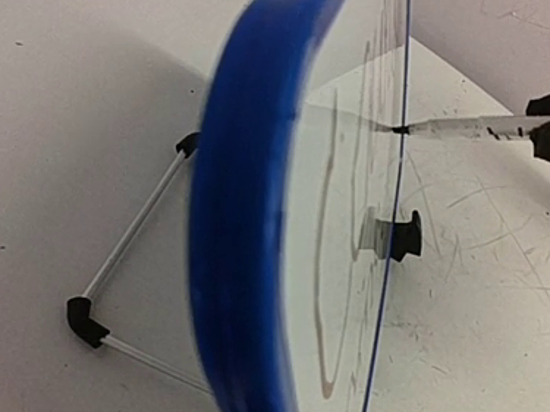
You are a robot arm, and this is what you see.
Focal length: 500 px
Tell me the distance between the camera and pixel x=0, y=254. I need it in centimeters. Return JSON.
Answer: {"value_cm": 22.4}
Pixel x=12, y=100 — depth (centimeters)? Return JSON.
Answer: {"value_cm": 29.0}
What's the z-distance of pixel x=192, y=141 from the camera (centimeters)? Return JSON.
Answer: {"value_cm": 33.1}
Depth-wise, pixel x=531, y=166 or pixel x=481, y=279: which comes first? Return JSON.
Answer: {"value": "pixel x=481, y=279"}
Please tell me the depth of pixel x=514, y=318 as seen from the camera. I need it in centimeters. Return JSON.
Answer: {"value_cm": 35.0}
what is distance of pixel x=314, y=19 to the camera
I need it in centimeters. Return JSON.
Answer: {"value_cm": 4.7}
